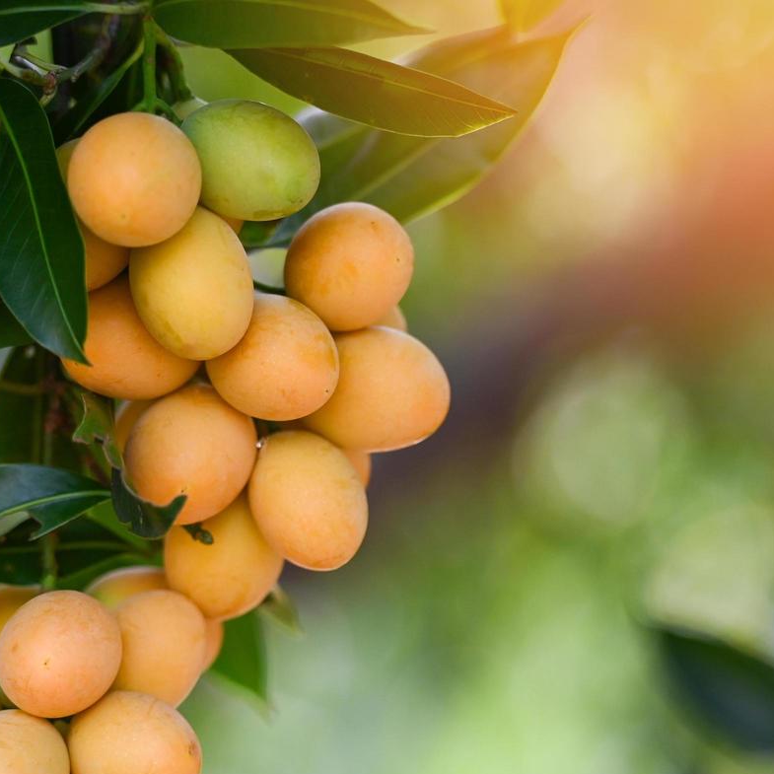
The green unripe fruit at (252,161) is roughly 37mm across.
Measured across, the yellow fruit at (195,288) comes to 36mm.
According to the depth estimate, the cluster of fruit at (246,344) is 554mm from the camera.
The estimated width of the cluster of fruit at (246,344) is 103mm.
